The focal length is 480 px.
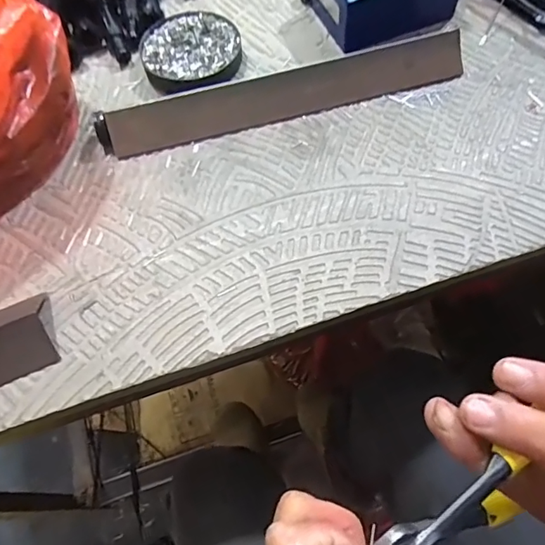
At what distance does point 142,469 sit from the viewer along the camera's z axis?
37.14 inches

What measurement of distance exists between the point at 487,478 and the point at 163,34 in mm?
410

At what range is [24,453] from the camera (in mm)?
1076

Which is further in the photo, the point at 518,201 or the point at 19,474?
the point at 19,474

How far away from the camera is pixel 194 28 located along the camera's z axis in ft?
1.388

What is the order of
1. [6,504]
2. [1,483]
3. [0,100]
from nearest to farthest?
[0,100]
[6,504]
[1,483]

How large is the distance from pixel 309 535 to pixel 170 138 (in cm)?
30.3

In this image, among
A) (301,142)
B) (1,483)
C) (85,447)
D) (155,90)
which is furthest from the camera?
(1,483)

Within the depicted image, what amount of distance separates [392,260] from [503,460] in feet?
0.541

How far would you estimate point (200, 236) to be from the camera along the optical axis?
34.1cm

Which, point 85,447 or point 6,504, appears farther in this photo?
point 85,447

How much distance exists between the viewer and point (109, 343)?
307 mm

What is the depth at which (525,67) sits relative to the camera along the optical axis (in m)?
0.402

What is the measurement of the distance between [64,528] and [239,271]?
0.980 meters

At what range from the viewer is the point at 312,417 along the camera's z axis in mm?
858

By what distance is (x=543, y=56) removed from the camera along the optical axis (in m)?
0.405

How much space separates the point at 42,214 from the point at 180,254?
4.45 inches

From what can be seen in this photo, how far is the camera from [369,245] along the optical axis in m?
0.328

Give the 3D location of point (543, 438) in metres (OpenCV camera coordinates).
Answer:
(0.094, 0.058, 0.168)

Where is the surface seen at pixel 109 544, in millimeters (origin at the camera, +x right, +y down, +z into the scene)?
(-329, 547, 972)

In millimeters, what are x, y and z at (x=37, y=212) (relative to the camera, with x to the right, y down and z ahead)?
(-175, -45, 359)

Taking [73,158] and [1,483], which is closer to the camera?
[73,158]

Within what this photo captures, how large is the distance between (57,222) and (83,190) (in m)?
0.033
